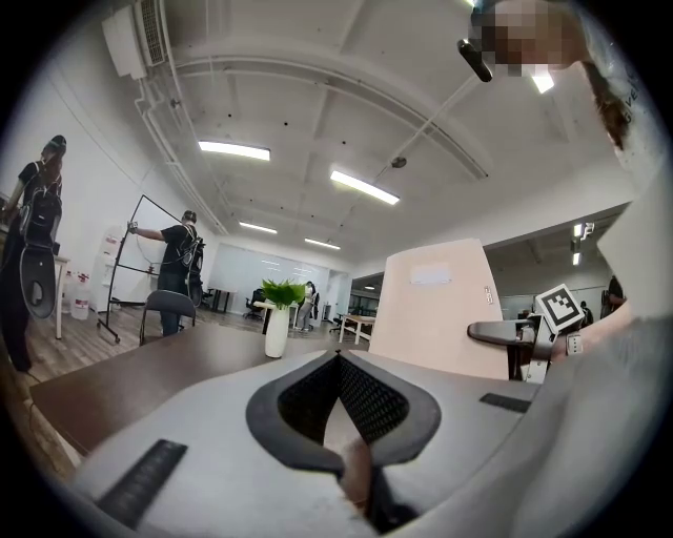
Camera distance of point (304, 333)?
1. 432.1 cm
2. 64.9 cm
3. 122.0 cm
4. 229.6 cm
1
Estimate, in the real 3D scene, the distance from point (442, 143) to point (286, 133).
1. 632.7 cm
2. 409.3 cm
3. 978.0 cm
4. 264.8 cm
4
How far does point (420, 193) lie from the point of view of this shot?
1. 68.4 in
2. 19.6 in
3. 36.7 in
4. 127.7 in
4
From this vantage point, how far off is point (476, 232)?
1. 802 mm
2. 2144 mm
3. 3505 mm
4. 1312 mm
2
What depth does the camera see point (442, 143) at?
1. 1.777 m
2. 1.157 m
1
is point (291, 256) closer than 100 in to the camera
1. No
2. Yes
1
